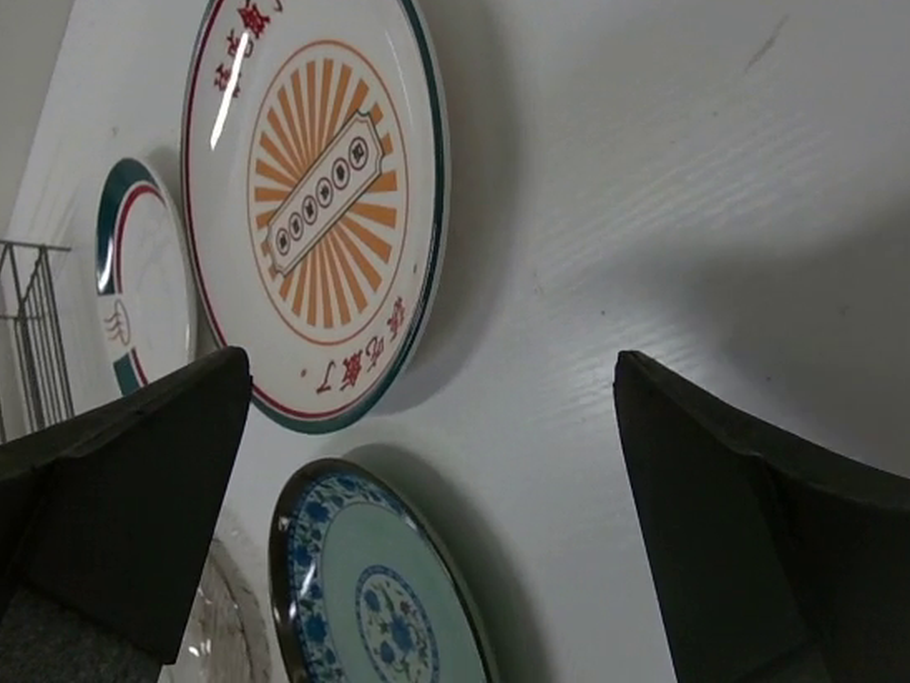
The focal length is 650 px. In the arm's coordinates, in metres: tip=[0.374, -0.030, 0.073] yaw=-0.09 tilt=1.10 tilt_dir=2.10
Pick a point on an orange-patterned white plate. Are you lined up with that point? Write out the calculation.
Orange-patterned white plate: pixel (316, 176)
Going straight down, the gripper lands at: (576, 340)
Error right in the image ≈ -0.132 m
Error up in the image ≈ 0.054 m
Image right, in the arm's axes = (cos(yaw), sin(yaw)) = (cos(-0.09), sin(-0.09)) = (0.996, -0.090)
Image up, in the arm's axes = (-sin(yaw), cos(yaw)) = (0.090, 0.996)
Move = error right × image right + error up × image up = -0.132 × (0.996, -0.090) + 0.054 × (0.090, 0.996) = (-0.127, 0.066) m
Goal = tip + move = (0.374, -0.030) + (-0.127, 0.066) = (0.247, 0.036) m
Length of the move = √((-0.127)² + 0.066²) = 0.143 m
Lined up (within 0.02 m)? 0.143 ≥ 0.02, so no
